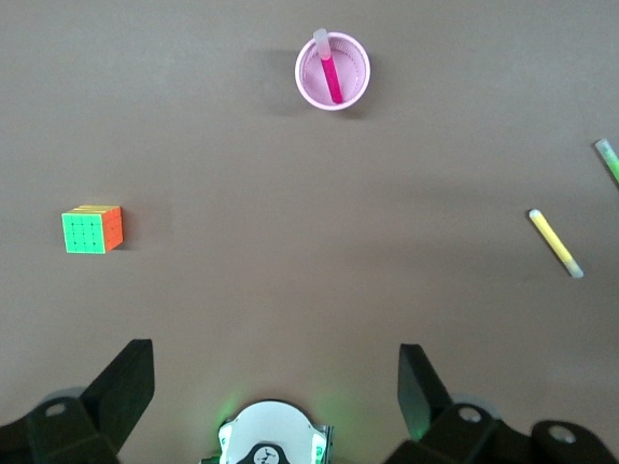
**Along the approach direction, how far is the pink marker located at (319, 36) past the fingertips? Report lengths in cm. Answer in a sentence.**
I'd say 33.7 centimeters.

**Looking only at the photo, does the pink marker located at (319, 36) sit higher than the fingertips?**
Yes.

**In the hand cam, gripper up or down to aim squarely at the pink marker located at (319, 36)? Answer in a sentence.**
It has to go up to point at the pink marker located at (319, 36).

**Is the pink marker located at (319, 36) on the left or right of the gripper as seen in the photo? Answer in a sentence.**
For the pink marker located at (319, 36), it's right.

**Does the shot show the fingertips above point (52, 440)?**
Yes.

